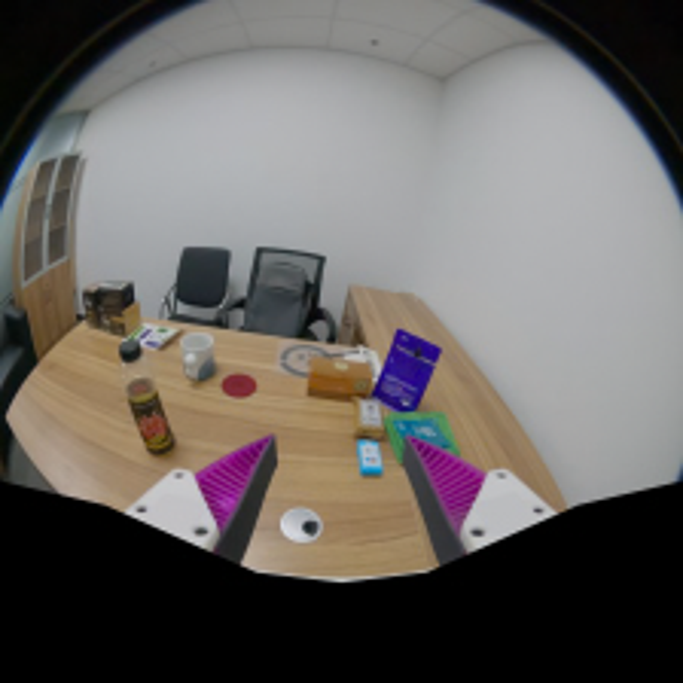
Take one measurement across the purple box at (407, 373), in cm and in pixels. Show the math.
Real span ≈ 11.4 cm
Edge pixels: (386, 365), (429, 382)
Span in the image = sqrt((429 - 386)^2 + (382 - 365)^2) = 46 px
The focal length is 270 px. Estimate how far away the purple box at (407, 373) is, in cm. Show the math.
Depth = focal length * real span / span in the image = 270 * 11.4 / 46 = 66.9 cm
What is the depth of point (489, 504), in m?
0.070
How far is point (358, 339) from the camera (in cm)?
125.0
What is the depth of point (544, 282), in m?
0.685
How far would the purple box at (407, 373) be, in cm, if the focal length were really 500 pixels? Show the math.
Depth = focal length * real span / span in the image = 500 * 11.4 / 46 = 123.9 cm
